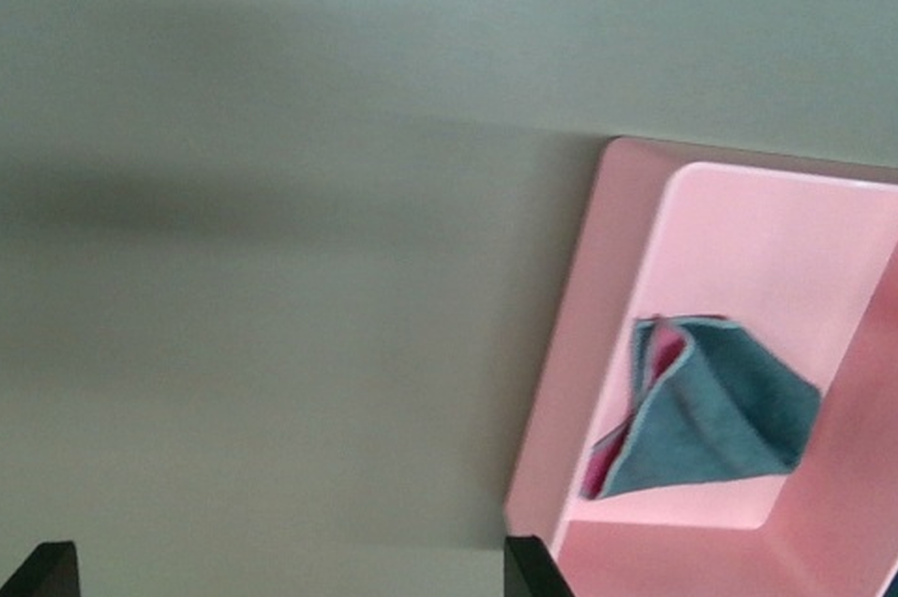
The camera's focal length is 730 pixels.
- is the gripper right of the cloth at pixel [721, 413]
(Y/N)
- N
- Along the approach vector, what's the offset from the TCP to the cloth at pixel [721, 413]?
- 0.323 meters
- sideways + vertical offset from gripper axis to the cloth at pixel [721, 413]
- 0.275 meters right; 0.066 meters down
